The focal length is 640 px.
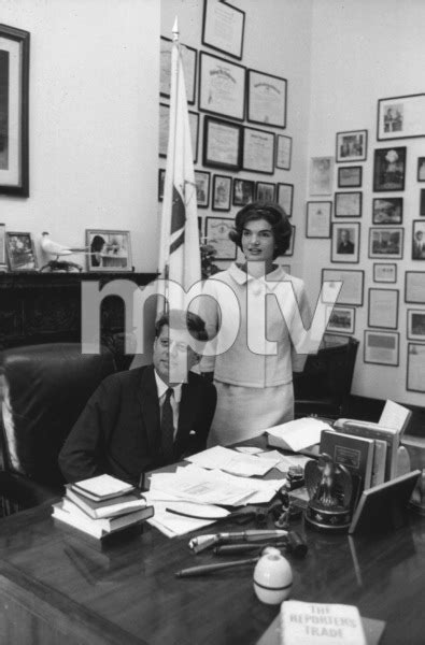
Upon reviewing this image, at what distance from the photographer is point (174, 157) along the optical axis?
3707 mm

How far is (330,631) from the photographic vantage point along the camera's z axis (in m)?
1.00

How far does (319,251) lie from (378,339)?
0.95m

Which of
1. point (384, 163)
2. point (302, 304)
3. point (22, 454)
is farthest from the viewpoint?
point (384, 163)

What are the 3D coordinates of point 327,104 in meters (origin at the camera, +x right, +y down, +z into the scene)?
(1.00, -1.89, 5.59)

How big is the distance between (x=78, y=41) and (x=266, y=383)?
80.8 inches

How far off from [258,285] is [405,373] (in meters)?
3.08

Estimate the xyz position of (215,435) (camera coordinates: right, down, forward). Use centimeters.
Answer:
(1, 43, 246)

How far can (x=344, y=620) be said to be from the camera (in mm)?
1032

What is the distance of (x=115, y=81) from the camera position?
3.49 meters

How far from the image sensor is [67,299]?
323 centimetres

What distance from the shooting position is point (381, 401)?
17.6ft

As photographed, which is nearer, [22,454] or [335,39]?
[22,454]

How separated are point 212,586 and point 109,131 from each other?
283cm

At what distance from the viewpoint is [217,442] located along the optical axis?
245 centimetres

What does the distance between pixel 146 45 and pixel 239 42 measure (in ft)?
5.06

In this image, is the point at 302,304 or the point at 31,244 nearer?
the point at 302,304

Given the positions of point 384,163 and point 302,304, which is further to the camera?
point 384,163

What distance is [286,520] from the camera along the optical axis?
4.89 ft

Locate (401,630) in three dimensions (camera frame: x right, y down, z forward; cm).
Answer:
(32, 52, 108)

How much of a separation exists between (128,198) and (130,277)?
497 mm

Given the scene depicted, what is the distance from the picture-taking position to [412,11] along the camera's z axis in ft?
16.5

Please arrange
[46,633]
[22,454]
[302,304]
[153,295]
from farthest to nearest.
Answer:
1. [153,295]
2. [302,304]
3. [22,454]
4. [46,633]
